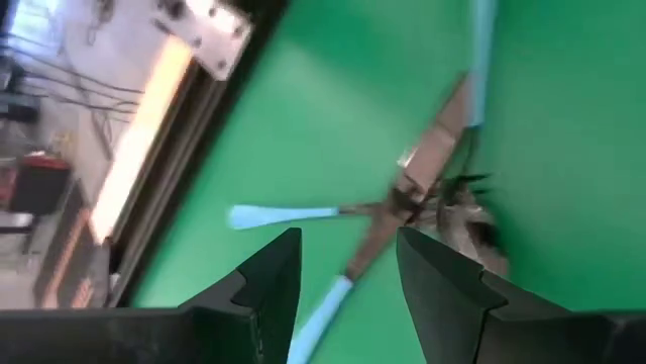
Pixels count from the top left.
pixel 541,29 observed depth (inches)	5.9
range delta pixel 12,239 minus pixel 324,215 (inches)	107.8
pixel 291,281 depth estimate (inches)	3.2
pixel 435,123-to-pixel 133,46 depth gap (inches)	82.3
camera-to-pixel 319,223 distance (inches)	8.6
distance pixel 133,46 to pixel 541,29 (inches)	107.0
